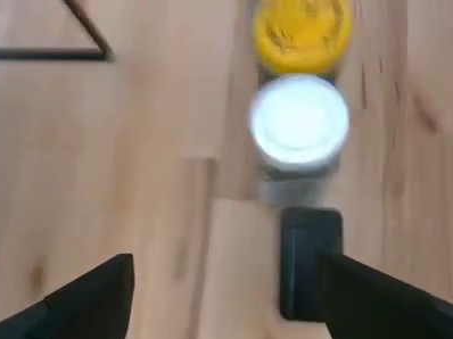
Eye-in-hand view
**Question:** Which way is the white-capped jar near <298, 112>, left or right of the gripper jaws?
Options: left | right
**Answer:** right

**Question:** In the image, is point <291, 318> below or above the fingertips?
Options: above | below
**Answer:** below

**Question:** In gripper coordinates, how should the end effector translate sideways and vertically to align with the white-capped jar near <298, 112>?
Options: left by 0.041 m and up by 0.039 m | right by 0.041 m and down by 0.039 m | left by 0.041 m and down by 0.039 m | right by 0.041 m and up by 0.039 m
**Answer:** right by 0.041 m and up by 0.039 m

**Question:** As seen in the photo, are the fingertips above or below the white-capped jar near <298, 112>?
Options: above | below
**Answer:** below

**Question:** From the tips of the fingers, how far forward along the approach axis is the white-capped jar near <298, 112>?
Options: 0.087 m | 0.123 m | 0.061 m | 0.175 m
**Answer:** 0.087 m

